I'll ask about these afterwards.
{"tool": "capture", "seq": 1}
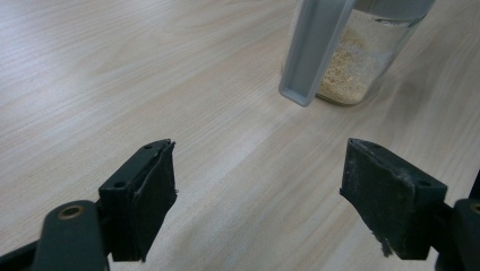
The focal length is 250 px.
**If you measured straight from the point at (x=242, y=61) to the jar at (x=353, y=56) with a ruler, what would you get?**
91 mm

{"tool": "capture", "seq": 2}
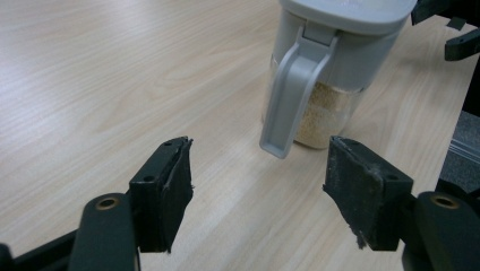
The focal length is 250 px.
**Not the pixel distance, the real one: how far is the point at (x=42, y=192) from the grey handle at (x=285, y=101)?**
178 mm

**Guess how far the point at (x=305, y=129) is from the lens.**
196 mm

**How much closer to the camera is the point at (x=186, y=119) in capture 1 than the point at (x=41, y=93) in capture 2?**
70 mm

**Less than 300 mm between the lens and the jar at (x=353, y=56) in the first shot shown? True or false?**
True

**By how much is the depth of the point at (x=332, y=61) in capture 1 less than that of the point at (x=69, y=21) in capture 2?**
174 mm

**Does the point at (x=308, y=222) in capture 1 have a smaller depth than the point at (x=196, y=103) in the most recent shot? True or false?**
True

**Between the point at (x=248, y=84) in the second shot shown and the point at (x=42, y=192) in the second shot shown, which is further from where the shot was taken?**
The point at (x=248, y=84) in the second shot shown

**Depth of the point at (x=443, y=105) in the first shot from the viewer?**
192 mm

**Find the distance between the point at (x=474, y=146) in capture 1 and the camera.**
168 mm

